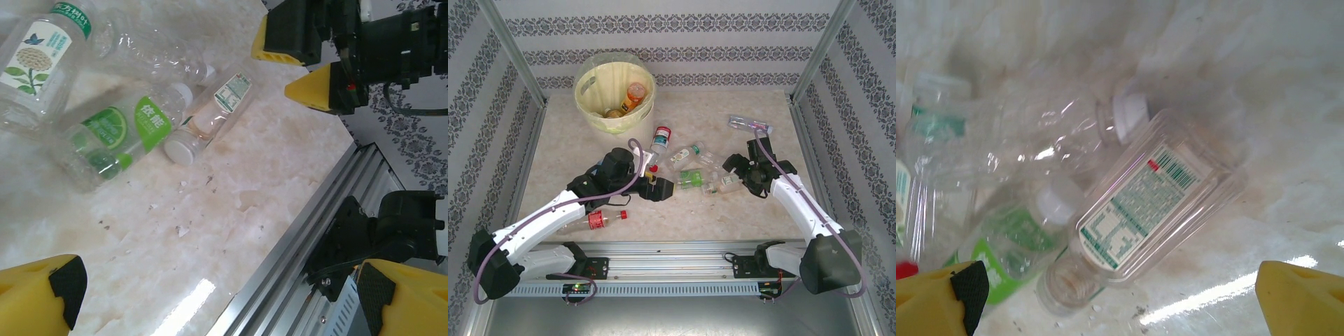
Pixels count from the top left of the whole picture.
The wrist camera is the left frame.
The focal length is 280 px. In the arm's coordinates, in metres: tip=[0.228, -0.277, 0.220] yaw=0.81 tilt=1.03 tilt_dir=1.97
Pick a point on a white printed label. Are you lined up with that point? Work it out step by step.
White printed label: pixel (232, 92)
Going straight down, the gripper lands at: (94, 289)
Error right in the picture ≈ 0.107 m
Error up in the picture ≈ 0.229 m
Picture right, in the arm's axes = (cos(yaw), sin(yaw)) = (cos(0.81), sin(0.81)) = (0.689, 0.724)
Picture up, in the arm's axes = (-sin(yaw), cos(yaw)) = (-0.724, 0.689)
Move = error right × picture right + error up × picture up = 0.107 × (0.689, 0.724) + 0.229 × (-0.724, 0.689) = (-0.092, 0.235) m
New position = tip + move = (0.228, -0.277) + (-0.092, 0.235) = (0.136, -0.042) m
Length of the move = √((-0.092)² + 0.235²) = 0.252 m
Lined up (within 0.02 m)? 0.252 ≥ 0.02, so no
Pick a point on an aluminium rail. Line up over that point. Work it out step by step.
Aluminium rail: pixel (301, 245)
Going straight down, the gripper lands at: (94, 289)
Error right in the picture ≈ 0.279 m
Error up in the picture ≈ 0.068 m
Picture right, in the arm's axes = (cos(yaw), sin(yaw)) = (cos(0.81), sin(0.81)) = (0.689, 0.724)
Picture up, in the arm's axes = (-sin(yaw), cos(yaw)) = (-0.724, 0.689)
Move = error right × picture right + error up × picture up = 0.279 × (0.689, 0.724) + 0.068 × (-0.724, 0.689) = (0.143, 0.249) m
New position = tip + move = (0.228, -0.277) + (0.143, 0.249) = (0.371, -0.028) m
Length of the move = √(0.143² + 0.249²) = 0.287 m
Lined up already (within 0.02 m)? 0.287 ≥ 0.02, so no
